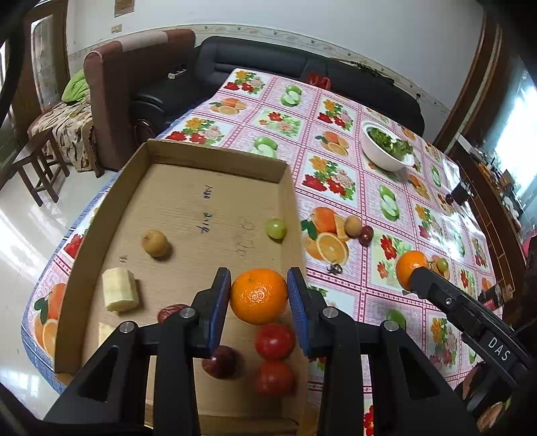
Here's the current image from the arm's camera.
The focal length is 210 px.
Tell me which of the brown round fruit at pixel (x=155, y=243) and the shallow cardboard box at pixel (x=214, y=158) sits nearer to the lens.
the brown round fruit
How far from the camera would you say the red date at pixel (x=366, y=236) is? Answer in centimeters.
about 25.1 cm
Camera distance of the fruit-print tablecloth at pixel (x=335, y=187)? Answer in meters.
about 0.316 m
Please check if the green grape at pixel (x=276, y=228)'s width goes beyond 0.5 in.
yep
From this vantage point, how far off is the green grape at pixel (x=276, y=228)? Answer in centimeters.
about 22.5 cm
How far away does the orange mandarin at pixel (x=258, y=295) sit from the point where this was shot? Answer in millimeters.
about 108 mm
